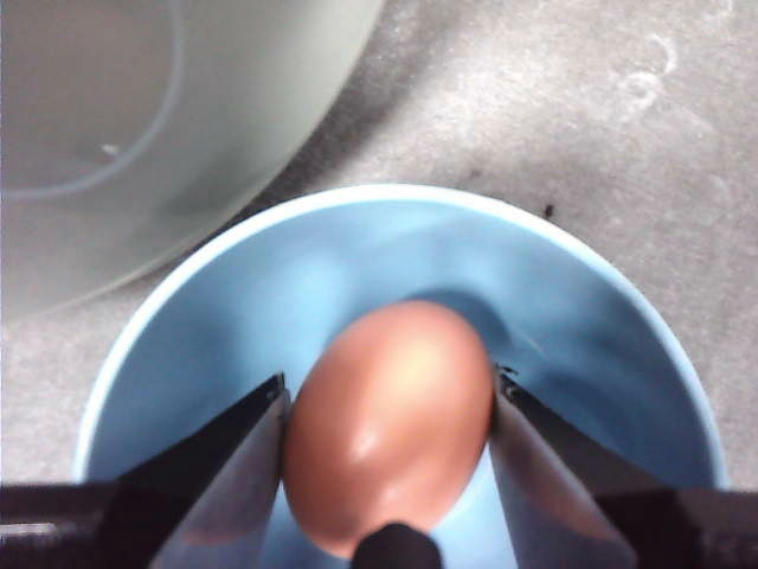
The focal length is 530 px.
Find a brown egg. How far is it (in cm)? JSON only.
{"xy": [387, 429], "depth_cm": 10.5}
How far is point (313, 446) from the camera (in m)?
0.108
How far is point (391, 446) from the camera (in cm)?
10.4
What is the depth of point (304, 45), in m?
0.109
